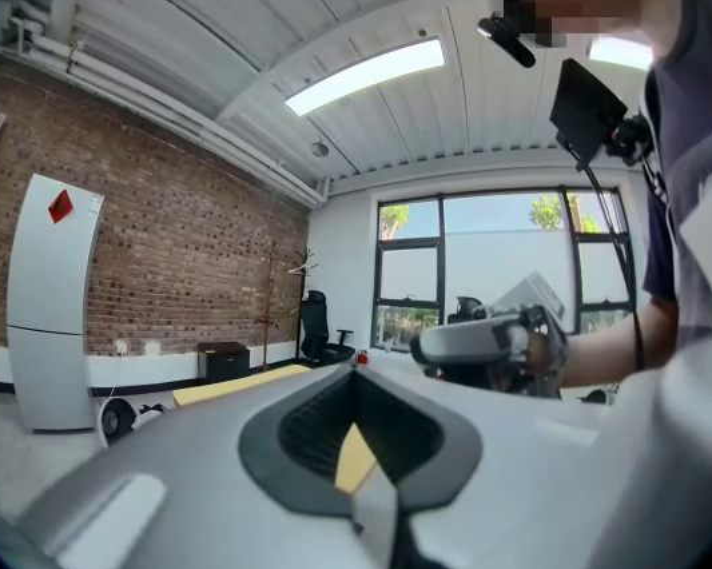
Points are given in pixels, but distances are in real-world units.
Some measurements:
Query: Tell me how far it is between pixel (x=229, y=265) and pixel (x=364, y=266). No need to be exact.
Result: 168 cm
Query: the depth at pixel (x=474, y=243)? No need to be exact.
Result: 229 cm
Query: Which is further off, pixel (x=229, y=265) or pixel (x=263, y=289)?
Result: pixel (x=263, y=289)
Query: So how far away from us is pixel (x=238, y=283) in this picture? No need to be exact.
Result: 213 cm
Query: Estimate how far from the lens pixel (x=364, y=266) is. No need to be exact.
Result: 269 cm
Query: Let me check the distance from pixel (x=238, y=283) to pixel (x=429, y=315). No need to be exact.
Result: 235 cm
